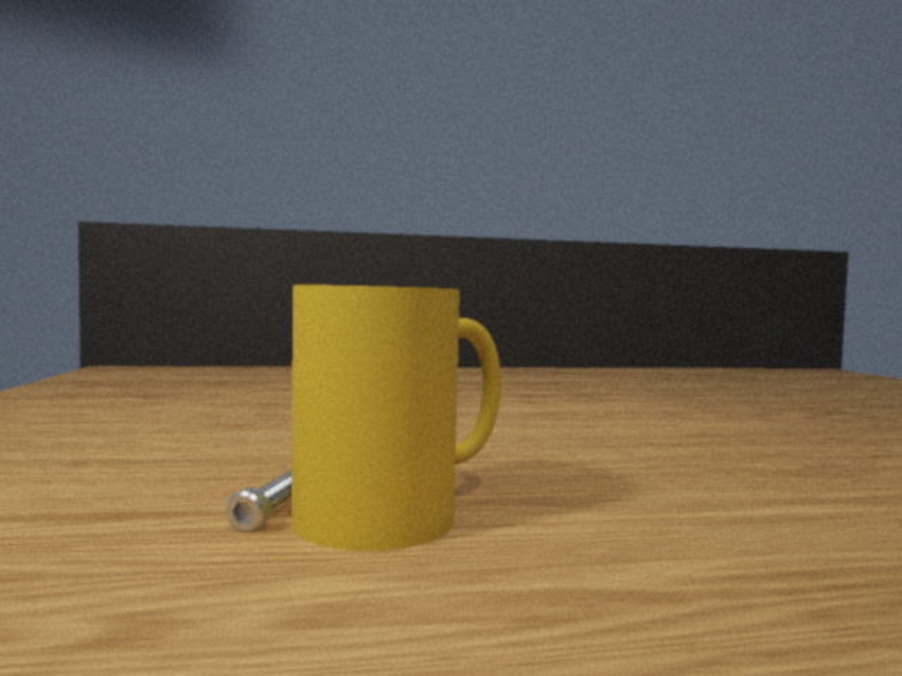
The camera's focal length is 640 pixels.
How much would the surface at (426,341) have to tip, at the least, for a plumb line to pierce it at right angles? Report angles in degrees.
90

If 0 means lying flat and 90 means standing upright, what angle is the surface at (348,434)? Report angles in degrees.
90

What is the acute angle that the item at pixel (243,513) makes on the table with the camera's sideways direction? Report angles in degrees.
79

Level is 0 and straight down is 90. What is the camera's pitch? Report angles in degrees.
4

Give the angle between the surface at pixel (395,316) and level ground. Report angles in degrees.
90

